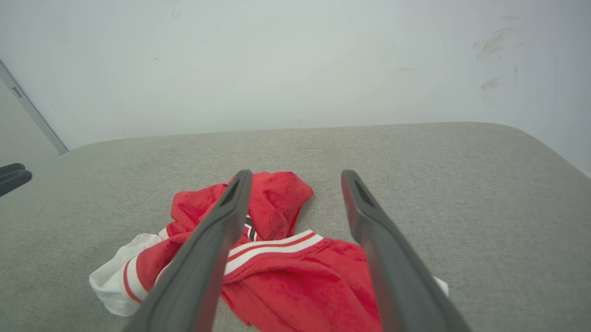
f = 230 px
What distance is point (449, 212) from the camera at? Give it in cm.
The camera is 25.7 cm from point (449, 212).
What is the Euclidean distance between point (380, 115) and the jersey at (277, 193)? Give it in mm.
I'd say 483 mm.
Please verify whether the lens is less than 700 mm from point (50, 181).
Yes.
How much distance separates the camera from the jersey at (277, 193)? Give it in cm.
The depth is 24.4 cm.
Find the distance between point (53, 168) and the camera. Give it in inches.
About 19.9 in from the camera.
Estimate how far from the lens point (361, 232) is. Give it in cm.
It's roughly 8.4 cm from the lens.
